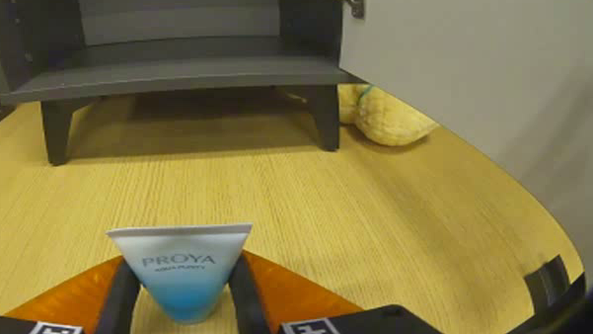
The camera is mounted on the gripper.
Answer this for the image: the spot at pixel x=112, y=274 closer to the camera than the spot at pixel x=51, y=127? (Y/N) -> Y
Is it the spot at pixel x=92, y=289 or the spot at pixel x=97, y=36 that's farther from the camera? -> spot at pixel x=97, y=36
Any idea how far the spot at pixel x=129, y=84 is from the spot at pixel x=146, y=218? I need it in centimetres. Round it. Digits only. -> 17
